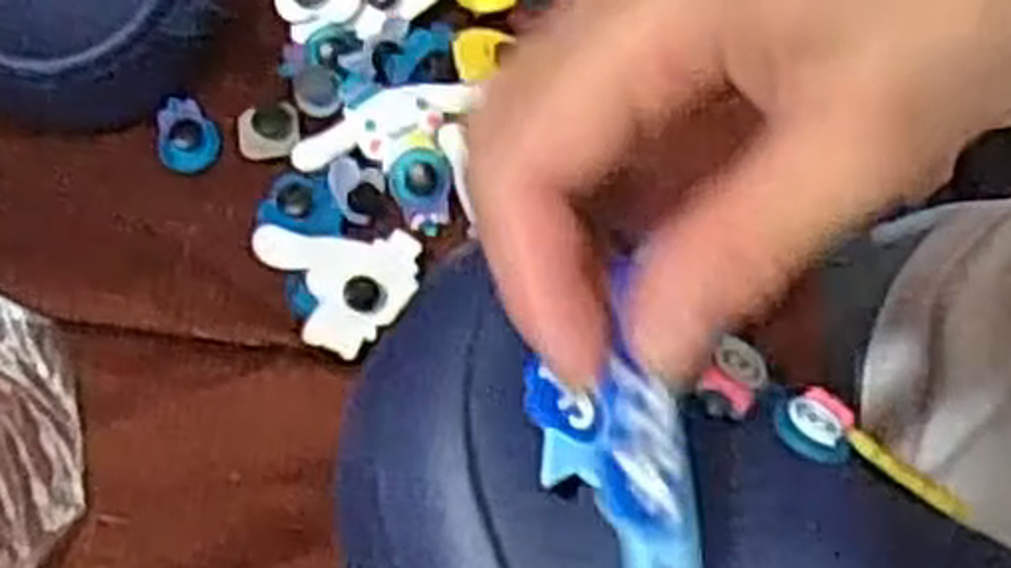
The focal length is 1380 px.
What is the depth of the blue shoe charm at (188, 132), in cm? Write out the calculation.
Edge pixels: (188, 97), (188, 176)
Physical size ≈ 2.5 cm
Size in the image = 176 - 97 = 79 px
Distance = focal length * physical size / size in the image = 1380 * 2.5 / 79 = 43.7 cm
